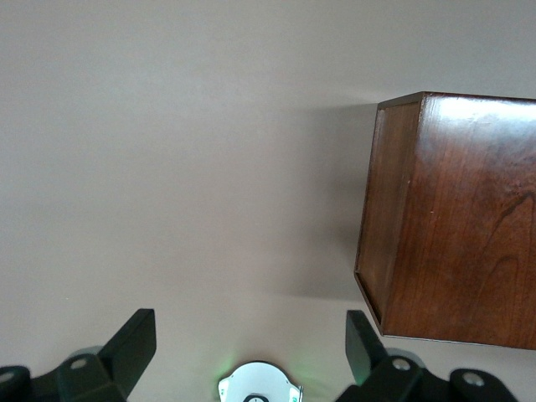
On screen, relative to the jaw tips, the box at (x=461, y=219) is higher.
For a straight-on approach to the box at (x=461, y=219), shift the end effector 26.5 cm right and 2.0 cm up.
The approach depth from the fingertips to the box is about 26.9 cm.
